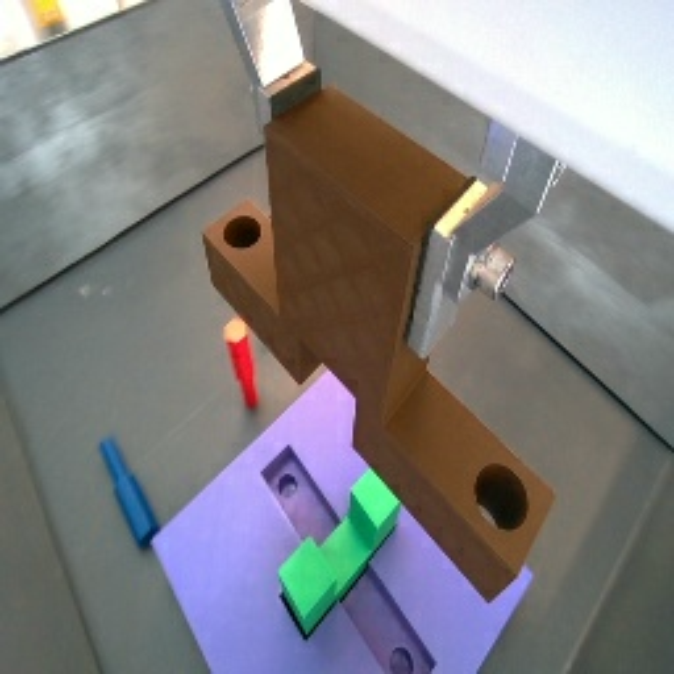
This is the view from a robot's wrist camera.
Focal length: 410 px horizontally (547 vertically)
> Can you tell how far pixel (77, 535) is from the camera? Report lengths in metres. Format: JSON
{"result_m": 0.404}
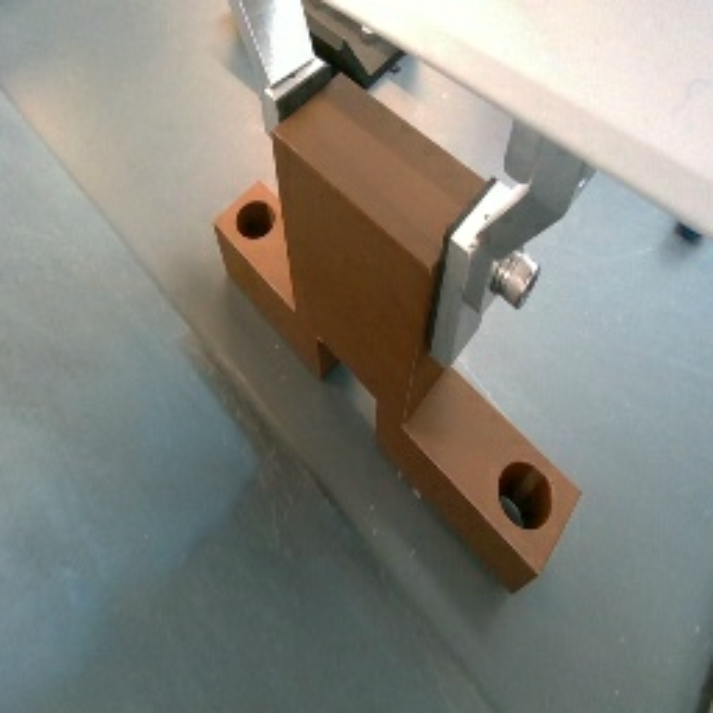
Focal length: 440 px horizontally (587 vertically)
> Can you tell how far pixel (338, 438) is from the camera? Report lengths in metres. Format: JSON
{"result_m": 0.200}
